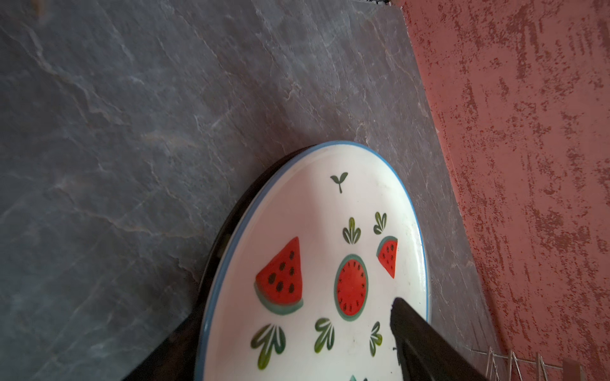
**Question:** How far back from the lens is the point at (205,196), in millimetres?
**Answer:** about 127 millimetres

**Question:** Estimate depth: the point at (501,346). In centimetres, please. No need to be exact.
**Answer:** about 46 centimetres

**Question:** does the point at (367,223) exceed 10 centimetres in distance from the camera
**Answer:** yes

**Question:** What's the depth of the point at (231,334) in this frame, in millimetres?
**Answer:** about 93 millimetres

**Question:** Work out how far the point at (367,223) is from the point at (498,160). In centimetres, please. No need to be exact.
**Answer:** about 32 centimetres

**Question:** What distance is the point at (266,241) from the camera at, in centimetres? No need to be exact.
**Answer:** about 11 centimetres

